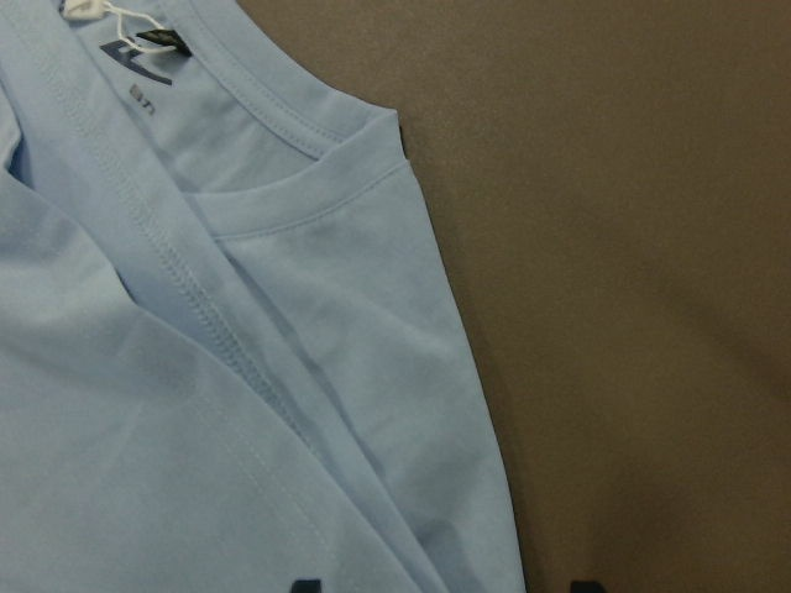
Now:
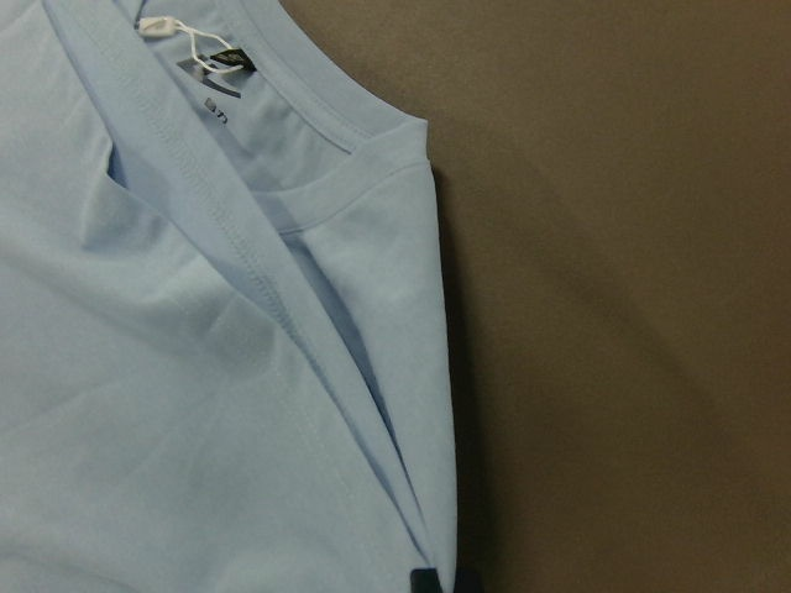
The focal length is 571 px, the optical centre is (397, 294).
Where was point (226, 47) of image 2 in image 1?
[157, 27]
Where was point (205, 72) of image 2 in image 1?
[131, 54]
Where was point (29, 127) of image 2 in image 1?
out of view
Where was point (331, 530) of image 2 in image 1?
out of view
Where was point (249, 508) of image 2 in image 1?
out of view
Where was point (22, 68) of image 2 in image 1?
out of view
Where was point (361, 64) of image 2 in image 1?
[319, 56]
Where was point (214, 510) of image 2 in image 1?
out of view
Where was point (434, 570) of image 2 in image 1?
out of view
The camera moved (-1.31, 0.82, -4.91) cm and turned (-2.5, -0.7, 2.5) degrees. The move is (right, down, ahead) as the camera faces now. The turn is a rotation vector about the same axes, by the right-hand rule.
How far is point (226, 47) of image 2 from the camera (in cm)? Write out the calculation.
Same point in image 1: (157, 27)
Lens distortion: small
Corrected for the turn = (157, 27) rotated by (2.5, 0.7, -2.5) degrees = (148, 8)
Parallax in x = 148 − 226 = -78 px
Pixels from centre = 148 − 397 = -249 px
Depth = (focal length × move right − pixels from centre × move ahead) ÷ parallax = (571 × (-1.31) − (-249) × (-4.91)) ÷ (-78) = (-748.01 − 1222.59) ÷ (-78) = -1970.6 ÷ (-78) = 25.3 cm
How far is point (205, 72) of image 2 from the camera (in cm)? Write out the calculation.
Same point in image 1: (131, 54)
Lens distortion: small
Corrected for the turn = (131, 54) rotated by (2.5, 0.7, -2.5) degrees = (124, 38)
Parallax in x = 124 − 205 = -81 px
Pixels from centre = 124 − 397 = -273 px
Depth = (focal length × move right − pixels from centre × move ahead) ÷ parallax = (571 × (-1.31) − (-273) × (-4.91)) ÷ (-81) = (-748.01 − 1340.43) ÷ (-81) = -2088.44 ÷ (-81) = 25.8 cm
